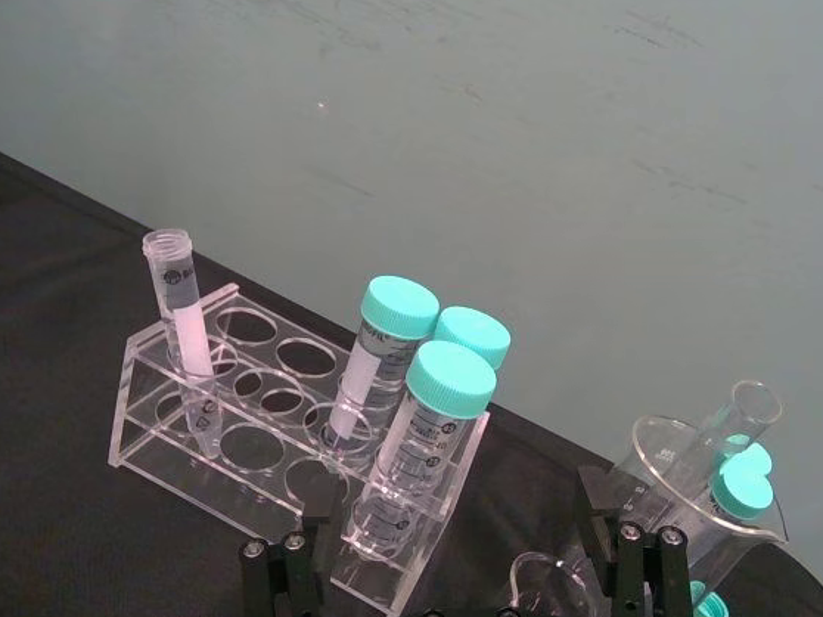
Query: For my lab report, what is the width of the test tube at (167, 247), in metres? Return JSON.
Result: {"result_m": 0.015}
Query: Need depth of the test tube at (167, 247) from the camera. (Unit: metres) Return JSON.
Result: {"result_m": 0.228}
